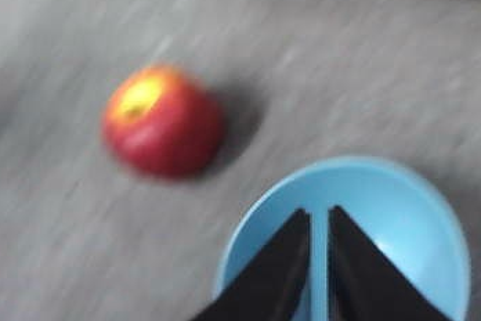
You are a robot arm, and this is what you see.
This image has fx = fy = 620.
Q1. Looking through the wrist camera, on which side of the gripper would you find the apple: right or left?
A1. left

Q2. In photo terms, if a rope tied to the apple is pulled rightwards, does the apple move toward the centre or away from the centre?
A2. toward the centre

